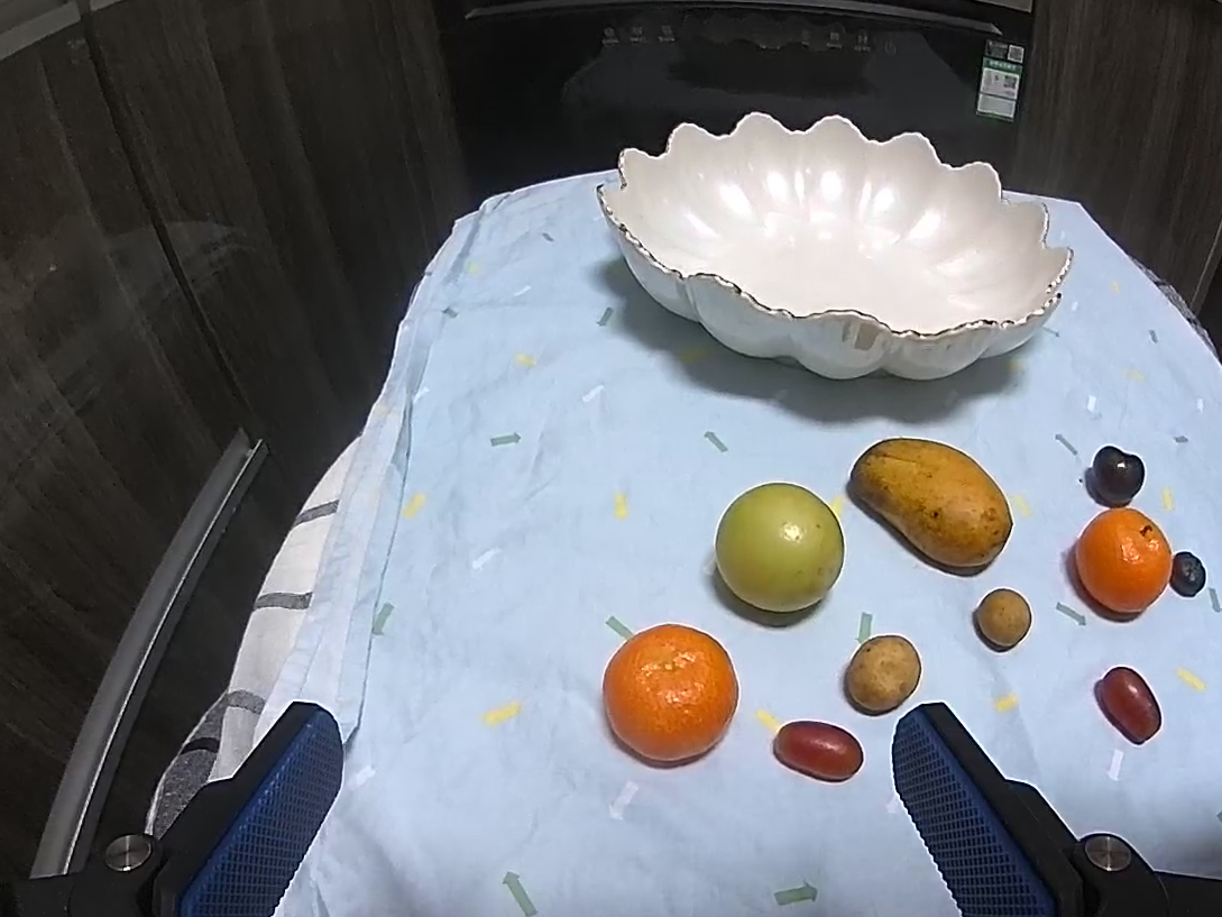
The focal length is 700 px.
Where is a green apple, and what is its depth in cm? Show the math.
Pixel: (780, 546)
Endpoints: (779, 483), (779, 613)
Size in the image = 613 - 483 = 130 px
True size ≈ 4.7 cm
Depth = focal length * true size / size in the image = 700 * 4.7 / 130 = 25.3 cm
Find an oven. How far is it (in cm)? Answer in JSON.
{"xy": [725, 53], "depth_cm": 54.7}
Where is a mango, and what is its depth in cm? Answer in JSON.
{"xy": [931, 500], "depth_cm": 25.9}
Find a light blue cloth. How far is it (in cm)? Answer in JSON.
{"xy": [536, 537], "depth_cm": 29.5}
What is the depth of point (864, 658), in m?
0.227
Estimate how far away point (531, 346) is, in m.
0.382
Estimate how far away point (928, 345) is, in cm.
28.4
